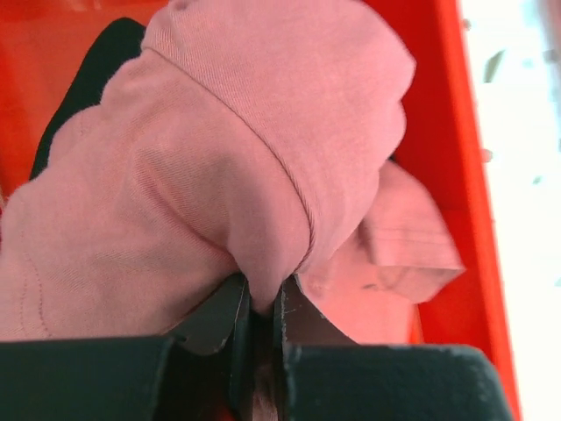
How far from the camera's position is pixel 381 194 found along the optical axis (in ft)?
0.66

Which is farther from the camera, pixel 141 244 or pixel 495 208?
pixel 495 208

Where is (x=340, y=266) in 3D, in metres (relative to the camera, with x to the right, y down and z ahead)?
(0.030, 0.029, 0.190)

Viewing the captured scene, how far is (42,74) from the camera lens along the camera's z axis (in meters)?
0.21

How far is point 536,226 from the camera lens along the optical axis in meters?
0.28

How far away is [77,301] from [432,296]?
21.1cm

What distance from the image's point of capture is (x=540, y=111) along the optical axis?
0.897 feet

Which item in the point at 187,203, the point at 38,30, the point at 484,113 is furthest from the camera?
the point at 484,113

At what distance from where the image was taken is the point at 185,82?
0.11m

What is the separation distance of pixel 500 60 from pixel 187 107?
0.871 feet

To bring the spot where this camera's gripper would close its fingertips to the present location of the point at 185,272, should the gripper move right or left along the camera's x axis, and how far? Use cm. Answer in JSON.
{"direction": "left", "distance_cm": 2.4}

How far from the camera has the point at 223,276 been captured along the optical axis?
0.11m

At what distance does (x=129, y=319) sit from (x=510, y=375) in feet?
0.36

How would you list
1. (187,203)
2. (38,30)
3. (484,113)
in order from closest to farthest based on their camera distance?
(187,203)
(38,30)
(484,113)

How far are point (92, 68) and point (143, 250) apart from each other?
0.15 m

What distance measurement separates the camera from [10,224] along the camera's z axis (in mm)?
124

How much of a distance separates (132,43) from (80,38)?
4.2 cm

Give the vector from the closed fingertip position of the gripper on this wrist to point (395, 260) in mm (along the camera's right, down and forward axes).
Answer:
(70, 3, 46)

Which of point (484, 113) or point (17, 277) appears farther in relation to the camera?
point (484, 113)

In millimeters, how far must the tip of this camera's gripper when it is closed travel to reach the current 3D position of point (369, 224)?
72

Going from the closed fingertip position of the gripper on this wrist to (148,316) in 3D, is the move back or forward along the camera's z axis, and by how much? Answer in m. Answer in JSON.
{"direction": "back", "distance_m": 0.036}

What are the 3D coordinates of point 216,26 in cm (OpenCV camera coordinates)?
(-2.3, -6.1, 11.1)

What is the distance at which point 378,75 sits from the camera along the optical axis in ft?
0.41

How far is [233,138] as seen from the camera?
0.11 meters

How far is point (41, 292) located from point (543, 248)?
0.35m

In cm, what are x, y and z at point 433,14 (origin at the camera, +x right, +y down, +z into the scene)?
(7.6, -10.3, 17.5)
